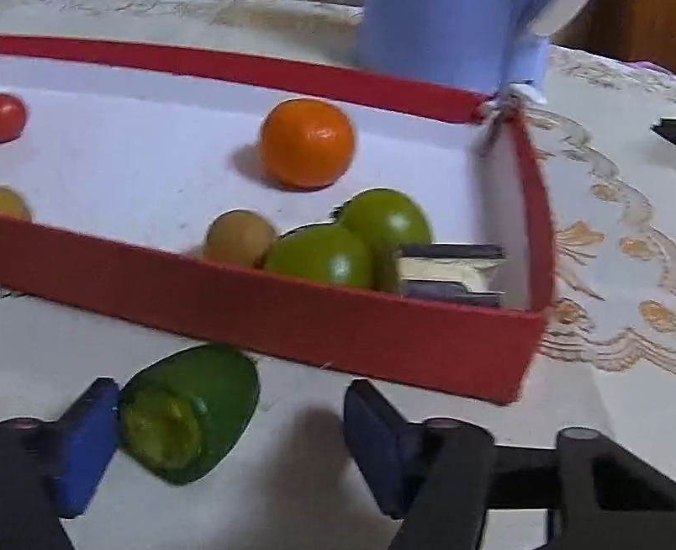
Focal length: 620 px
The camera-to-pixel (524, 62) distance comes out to 404mm.
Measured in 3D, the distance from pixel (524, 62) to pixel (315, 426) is 328mm.
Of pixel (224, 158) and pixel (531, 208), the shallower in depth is pixel (531, 208).
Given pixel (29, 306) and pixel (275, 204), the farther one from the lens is pixel (275, 204).
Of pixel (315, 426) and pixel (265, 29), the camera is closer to pixel (315, 426).
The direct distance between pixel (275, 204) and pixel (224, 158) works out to 45mm.
